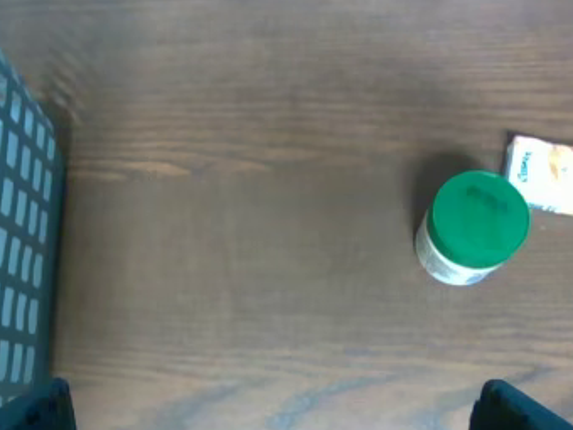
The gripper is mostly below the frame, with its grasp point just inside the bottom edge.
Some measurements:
### Quick sanity check: is the green-lidded jar closer than 20 centimetres to the end effector tips? Write 1 for yes and 0 for no.
0

